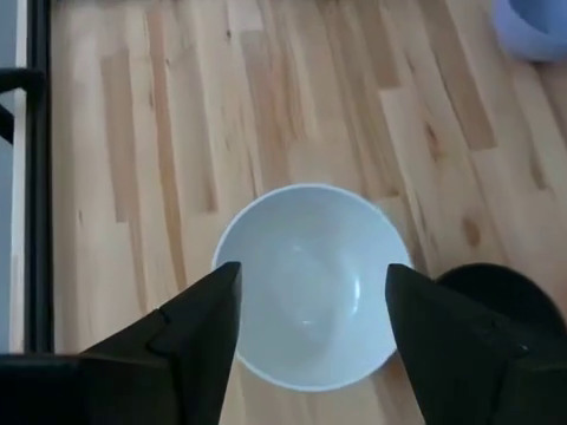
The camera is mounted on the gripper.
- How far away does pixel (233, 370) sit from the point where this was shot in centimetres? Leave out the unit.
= 39.5
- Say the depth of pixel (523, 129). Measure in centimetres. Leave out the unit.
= 49.1
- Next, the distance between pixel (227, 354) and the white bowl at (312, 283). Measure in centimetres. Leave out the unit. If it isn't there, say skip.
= 27.3
